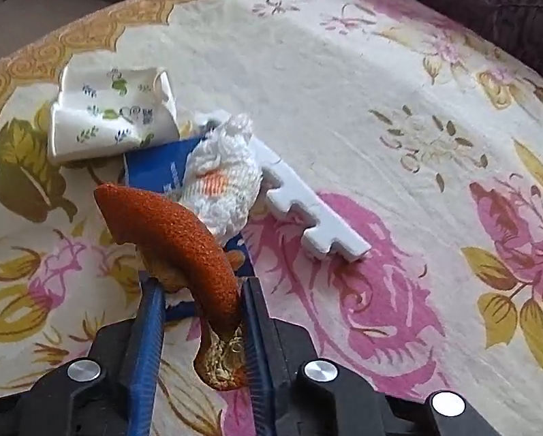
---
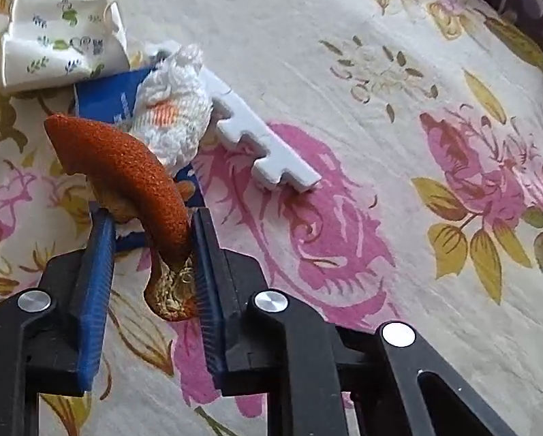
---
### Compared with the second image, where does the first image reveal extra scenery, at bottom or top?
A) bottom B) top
B

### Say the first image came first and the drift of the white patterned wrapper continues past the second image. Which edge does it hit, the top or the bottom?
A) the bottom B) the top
B

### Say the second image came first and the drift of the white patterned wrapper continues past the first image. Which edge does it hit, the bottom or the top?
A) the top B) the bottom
B

